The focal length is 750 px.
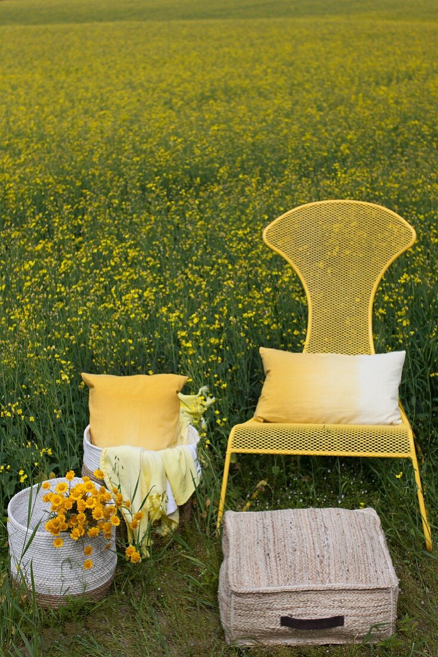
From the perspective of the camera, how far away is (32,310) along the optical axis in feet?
12.5

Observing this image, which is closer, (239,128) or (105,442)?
(105,442)

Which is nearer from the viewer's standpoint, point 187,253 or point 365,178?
point 187,253

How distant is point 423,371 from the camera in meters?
3.31

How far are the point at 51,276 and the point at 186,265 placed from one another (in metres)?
0.86

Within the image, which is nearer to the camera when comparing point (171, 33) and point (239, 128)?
point (239, 128)

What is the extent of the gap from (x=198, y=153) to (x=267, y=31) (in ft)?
9.48

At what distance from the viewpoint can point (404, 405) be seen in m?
3.25

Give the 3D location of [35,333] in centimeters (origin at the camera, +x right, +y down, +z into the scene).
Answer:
(-84, 2, 342)

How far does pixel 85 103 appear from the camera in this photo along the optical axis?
8.18 meters

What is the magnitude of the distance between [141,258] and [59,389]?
153cm

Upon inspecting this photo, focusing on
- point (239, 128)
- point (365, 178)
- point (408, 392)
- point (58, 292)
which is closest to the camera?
point (408, 392)

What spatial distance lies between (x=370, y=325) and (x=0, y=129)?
554 cm

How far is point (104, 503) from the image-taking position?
7.58 ft

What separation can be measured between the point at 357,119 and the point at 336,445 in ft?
18.2

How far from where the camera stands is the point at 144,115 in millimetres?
7828

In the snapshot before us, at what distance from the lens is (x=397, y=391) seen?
280cm

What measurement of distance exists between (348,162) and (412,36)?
2.25 m

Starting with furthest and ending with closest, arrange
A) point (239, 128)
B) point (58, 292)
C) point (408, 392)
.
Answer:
1. point (239, 128)
2. point (58, 292)
3. point (408, 392)

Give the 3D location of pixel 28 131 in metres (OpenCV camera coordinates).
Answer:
(-1.91, -1.98, 7.50)

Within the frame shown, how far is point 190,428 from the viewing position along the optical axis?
9.29ft

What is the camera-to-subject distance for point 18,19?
27.1 ft

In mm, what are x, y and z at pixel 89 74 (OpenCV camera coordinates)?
(-1513, -2966, 8750)
